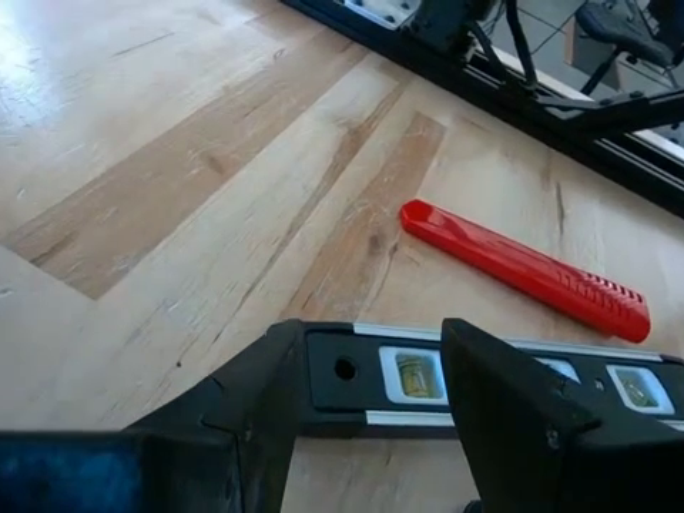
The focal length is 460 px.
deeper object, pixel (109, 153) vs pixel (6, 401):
pixel (109, 153)
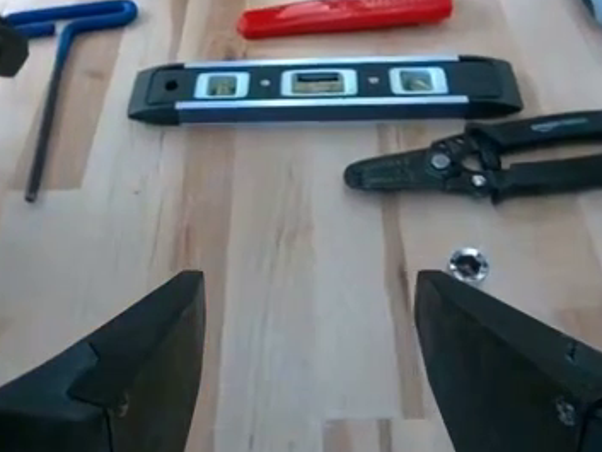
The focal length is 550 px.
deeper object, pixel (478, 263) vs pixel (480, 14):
pixel (480, 14)
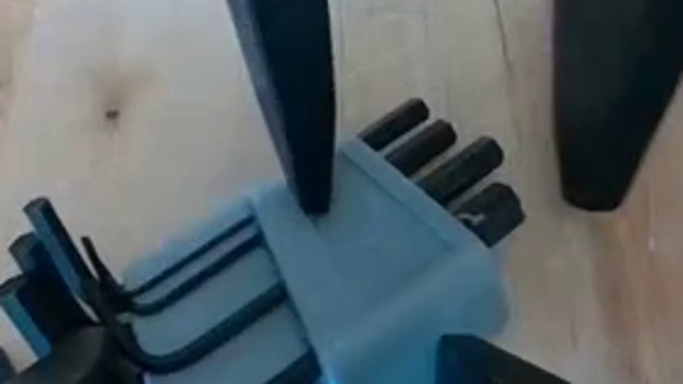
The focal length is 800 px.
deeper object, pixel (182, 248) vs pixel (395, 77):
pixel (395, 77)
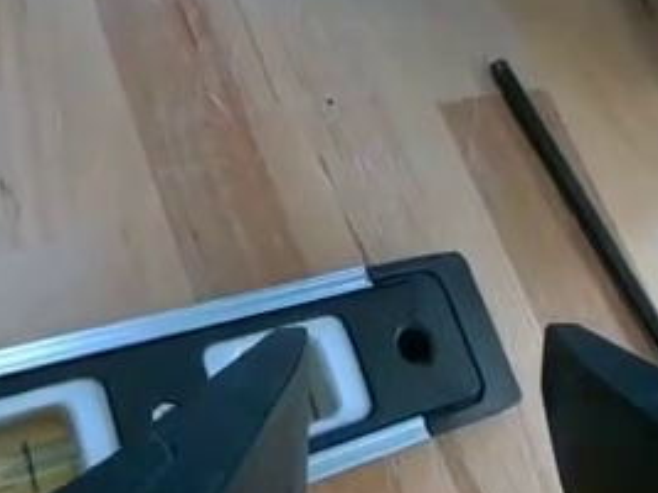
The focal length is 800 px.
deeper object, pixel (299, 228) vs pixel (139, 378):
pixel (299, 228)
